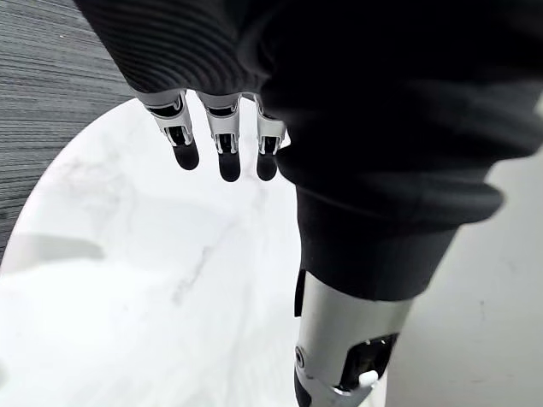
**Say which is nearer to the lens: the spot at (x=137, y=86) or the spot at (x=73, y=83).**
spot at (x=137, y=86)

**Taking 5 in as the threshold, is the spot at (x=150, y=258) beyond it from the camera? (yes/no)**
Yes

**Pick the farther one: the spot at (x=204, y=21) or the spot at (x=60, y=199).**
spot at (x=60, y=199)

